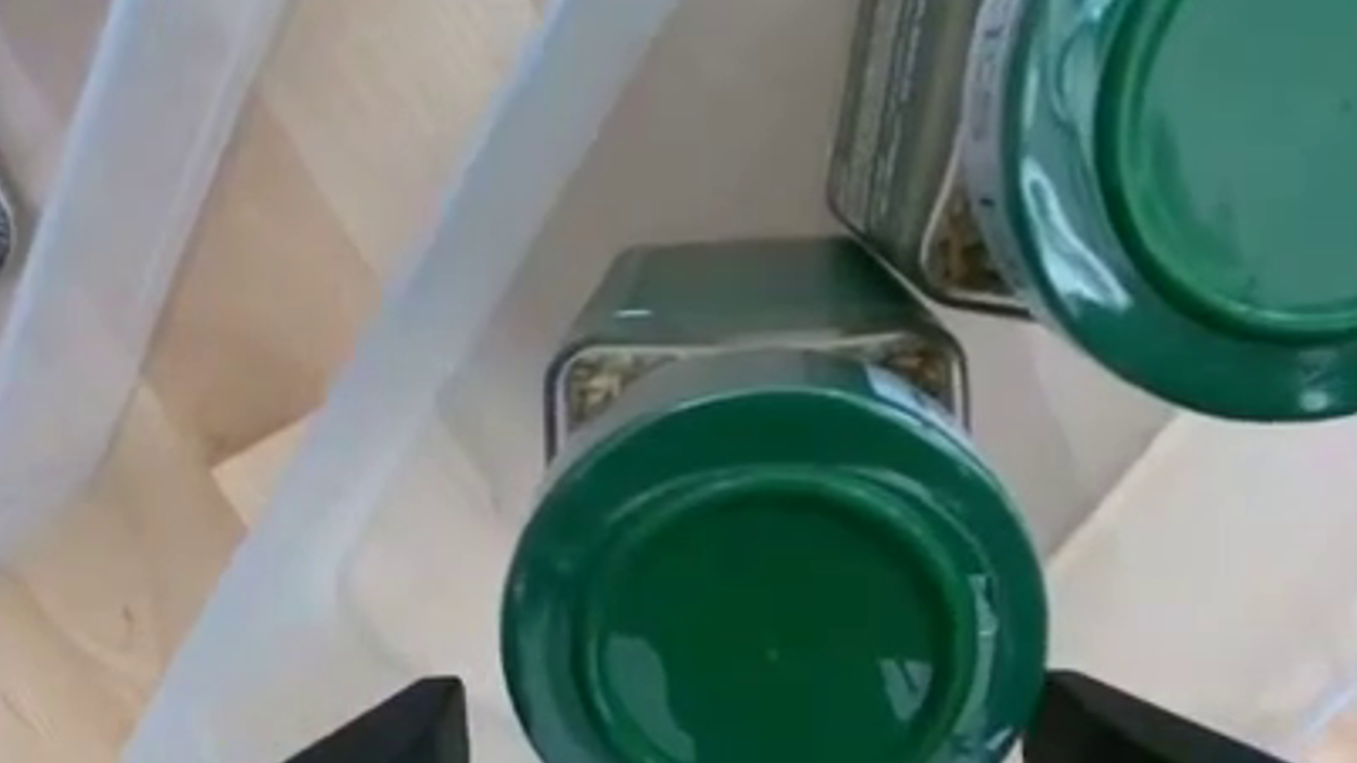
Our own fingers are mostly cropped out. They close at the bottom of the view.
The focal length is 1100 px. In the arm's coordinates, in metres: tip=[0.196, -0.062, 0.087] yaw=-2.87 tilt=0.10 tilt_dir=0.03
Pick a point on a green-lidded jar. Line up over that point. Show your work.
Green-lidded jar: pixel (774, 619)
Spot straight below the gripper: (754, 714)
Error right in the image ≈ 0.001 m
Error up in the image ≈ 0.015 m
Image right, in the arm's axes = (cos(yaw), sin(yaw)) = (cos(-2.87), sin(-2.87)) = (-0.963, -0.268)
Image up, in the arm's axes = (-sin(yaw), cos(yaw)) = (0.268, -0.963)
Move = error right × image right + error up × image up = 0.001 × (-0.963, -0.268) + 0.015 × (0.268, -0.963) = (0.003, -0.015) m
Goal = tip + move = (0.196, -0.062) + (0.003, -0.015) = (0.199, -0.077) m
Distance to move = √(0.003² + (-0.015)²) = 0.015 m
Lined up before moving (within 0.02 m)? 0.015 < 0.02, so yes
